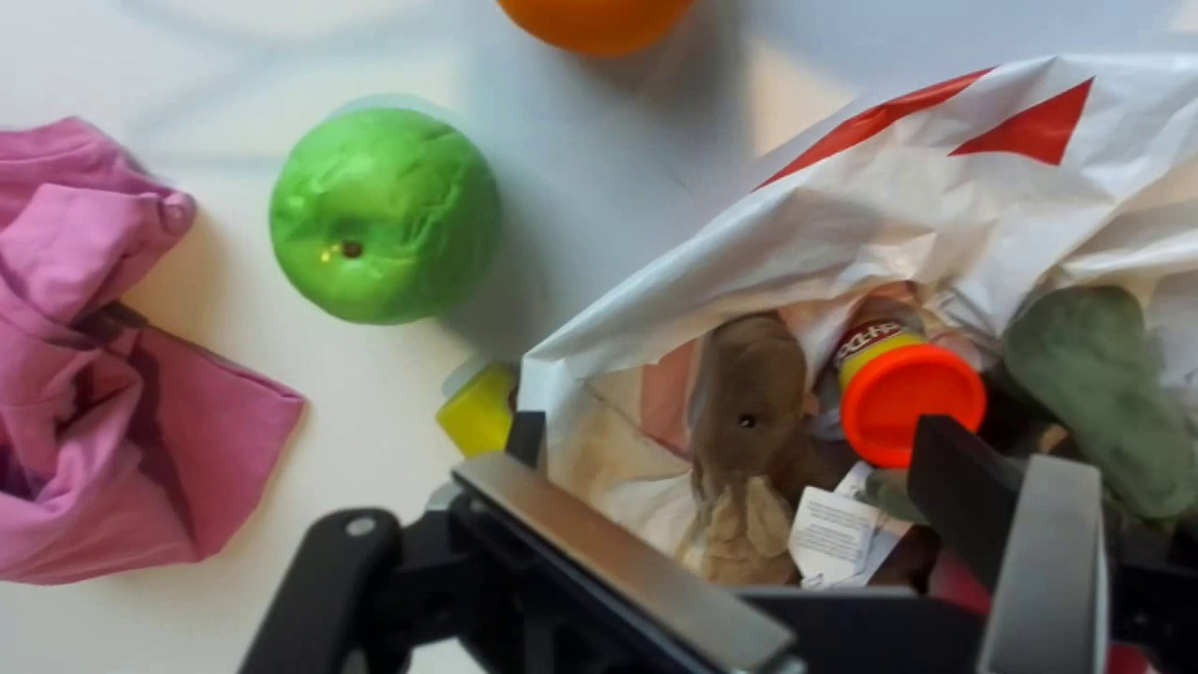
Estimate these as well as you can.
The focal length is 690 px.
1. Which one is more in the foreground, the brown moose toy or the green apple-like ball?
green apple-like ball
2. Could you tell me the width of the green apple-like ball? Use m. Round it. Number only.
0.08
3. Out of the pink shirt and the plastic bag, which one is the farther away?
pink shirt
